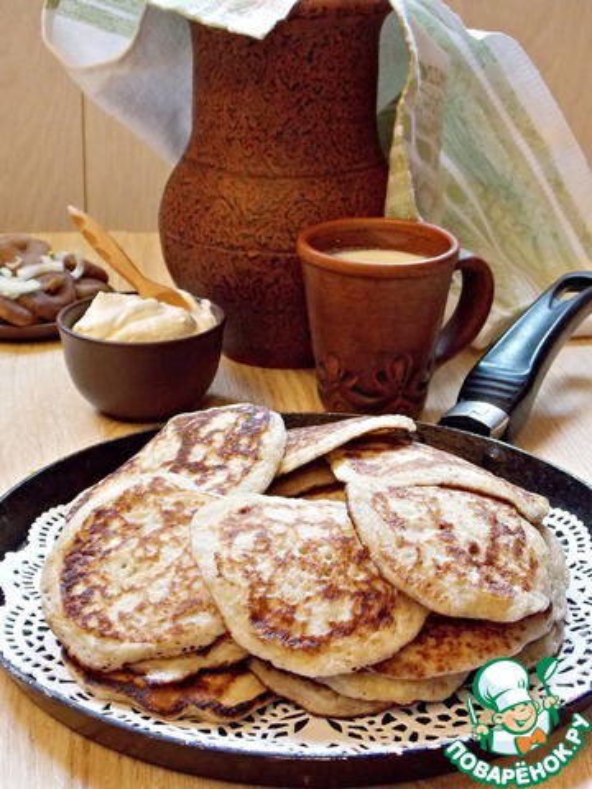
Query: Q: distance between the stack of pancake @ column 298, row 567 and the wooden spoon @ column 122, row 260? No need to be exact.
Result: ~38 centimeters
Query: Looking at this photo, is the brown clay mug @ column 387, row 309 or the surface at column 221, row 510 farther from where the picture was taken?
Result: The brown clay mug @ column 387, row 309
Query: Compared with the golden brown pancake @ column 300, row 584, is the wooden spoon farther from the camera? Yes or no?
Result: Yes
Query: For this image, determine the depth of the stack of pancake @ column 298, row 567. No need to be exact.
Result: ~66 centimeters
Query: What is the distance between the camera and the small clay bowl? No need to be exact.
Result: ~90 centimeters
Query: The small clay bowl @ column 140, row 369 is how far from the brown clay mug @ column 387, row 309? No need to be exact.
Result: ~14 centimeters
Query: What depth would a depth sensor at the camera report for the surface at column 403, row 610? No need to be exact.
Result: ~65 centimeters
